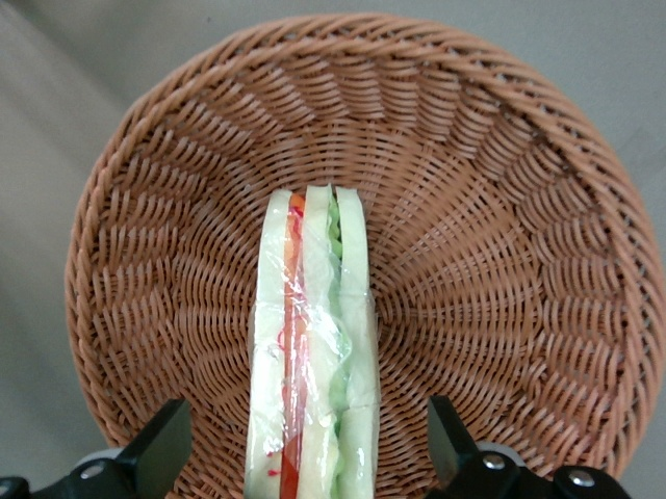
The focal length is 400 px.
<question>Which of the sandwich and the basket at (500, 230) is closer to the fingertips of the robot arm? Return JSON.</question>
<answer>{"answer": "sandwich"}</answer>
